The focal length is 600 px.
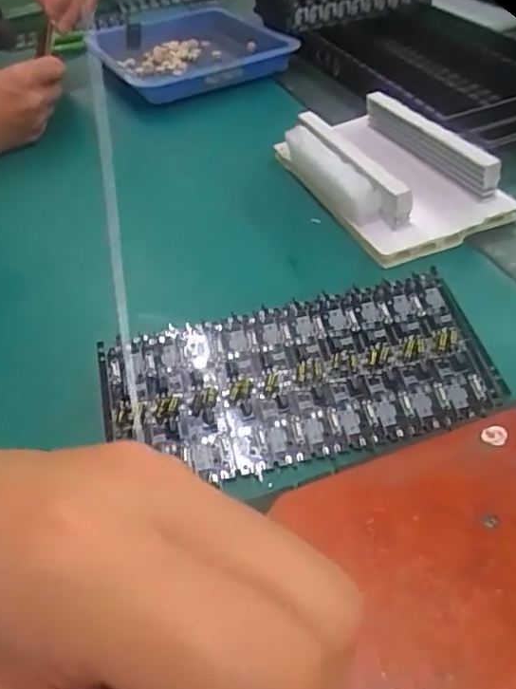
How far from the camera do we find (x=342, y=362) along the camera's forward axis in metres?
0.264

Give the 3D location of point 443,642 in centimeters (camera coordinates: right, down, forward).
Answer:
(4.7, 7.6, 15.3)

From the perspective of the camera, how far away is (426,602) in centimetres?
16.2

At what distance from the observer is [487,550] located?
0.557ft

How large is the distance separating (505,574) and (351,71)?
0.492 m

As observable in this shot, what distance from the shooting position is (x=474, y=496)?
0.184 m

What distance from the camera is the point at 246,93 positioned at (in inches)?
22.36

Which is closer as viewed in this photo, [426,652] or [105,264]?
[426,652]

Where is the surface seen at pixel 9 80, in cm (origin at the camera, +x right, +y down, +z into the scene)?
(-20.7, -21.9, 50.2)

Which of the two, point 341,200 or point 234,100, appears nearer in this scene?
point 341,200

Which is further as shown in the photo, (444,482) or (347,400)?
(347,400)

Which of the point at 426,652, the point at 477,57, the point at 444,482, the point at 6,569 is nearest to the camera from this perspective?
the point at 6,569

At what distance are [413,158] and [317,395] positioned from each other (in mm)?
209

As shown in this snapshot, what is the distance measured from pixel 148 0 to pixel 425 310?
801mm

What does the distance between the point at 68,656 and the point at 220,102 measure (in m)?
0.543

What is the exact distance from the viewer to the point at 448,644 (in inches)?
6.02

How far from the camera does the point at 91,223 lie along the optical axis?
48.8 cm

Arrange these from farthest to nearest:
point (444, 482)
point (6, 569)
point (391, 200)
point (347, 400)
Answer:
point (391, 200)
point (347, 400)
point (444, 482)
point (6, 569)

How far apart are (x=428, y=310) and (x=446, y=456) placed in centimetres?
9.7

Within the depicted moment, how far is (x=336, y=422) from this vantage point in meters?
0.251

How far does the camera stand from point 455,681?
146 millimetres

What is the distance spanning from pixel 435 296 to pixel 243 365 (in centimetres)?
9.6

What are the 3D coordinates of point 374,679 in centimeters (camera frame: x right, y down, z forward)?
(2.9, 8.3, 14.8)
